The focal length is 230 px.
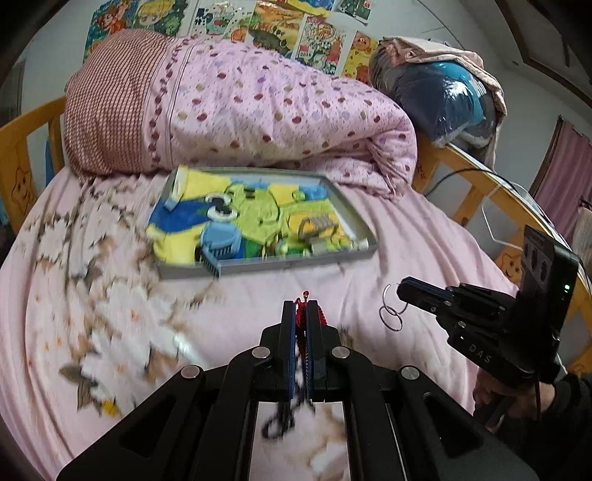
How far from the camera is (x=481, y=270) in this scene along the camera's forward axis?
1.357 ft

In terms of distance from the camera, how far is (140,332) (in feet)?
0.634

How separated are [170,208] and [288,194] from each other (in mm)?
243

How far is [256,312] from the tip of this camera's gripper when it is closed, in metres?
0.144

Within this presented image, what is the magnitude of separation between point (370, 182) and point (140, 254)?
537 millimetres

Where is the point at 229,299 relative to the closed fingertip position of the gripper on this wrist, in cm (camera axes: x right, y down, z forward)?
(-8.1, 2.6, 13.2)

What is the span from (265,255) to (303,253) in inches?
2.43

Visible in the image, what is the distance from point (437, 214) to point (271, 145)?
477 mm

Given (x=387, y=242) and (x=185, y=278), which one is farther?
(x=387, y=242)

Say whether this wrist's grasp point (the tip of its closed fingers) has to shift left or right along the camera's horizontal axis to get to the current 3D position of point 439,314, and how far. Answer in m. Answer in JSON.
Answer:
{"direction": "right", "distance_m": 0.111}

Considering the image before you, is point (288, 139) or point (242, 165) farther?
point (242, 165)

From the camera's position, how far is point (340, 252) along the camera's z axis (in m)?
0.334

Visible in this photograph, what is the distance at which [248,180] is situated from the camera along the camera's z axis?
0.461 m

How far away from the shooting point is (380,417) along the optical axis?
0.128ft

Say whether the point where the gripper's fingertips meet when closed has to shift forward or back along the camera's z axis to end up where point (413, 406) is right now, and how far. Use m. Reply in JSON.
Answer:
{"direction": "back", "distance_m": 0.090}

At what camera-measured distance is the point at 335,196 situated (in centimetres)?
48.6

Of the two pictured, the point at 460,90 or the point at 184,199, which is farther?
the point at 460,90

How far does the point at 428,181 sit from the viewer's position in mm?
619

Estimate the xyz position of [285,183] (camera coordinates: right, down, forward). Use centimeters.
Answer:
(-2.7, -14.7, 49.3)

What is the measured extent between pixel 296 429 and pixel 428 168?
29.40 inches

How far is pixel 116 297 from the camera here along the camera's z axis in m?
0.210

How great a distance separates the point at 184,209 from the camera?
1.181 ft

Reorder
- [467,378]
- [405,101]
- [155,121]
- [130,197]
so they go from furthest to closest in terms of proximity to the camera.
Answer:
[405,101], [130,197], [155,121], [467,378]

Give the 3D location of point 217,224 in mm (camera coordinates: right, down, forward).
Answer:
(-110, -34, 296)

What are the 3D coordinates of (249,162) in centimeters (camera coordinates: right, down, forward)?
(-10.3, -18.8, 46.2)

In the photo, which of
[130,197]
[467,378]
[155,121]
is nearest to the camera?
[467,378]

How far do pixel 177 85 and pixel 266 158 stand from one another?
0.846 feet
